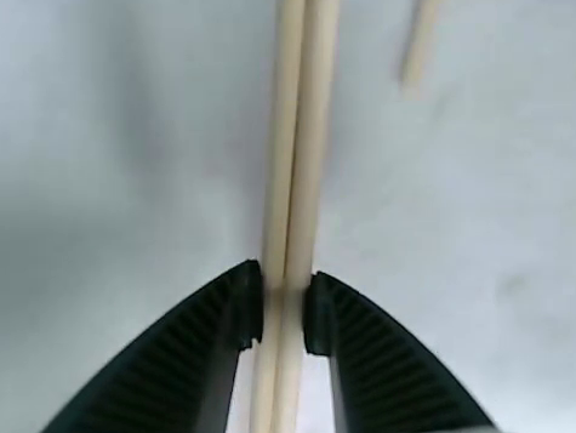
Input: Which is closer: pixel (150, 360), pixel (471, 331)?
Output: pixel (150, 360)
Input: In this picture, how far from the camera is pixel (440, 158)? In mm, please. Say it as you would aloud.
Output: one hundred fifty-eight millimetres
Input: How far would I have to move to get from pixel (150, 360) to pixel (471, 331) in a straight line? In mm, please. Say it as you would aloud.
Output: one hundred two millimetres
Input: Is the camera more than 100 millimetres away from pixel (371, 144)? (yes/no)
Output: yes
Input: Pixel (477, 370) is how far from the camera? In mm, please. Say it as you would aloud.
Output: one hundred sixty-five millimetres
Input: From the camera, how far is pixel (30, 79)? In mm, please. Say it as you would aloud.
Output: one hundred forty-nine millimetres
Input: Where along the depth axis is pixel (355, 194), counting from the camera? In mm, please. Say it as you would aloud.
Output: one hundred fifty-seven millimetres
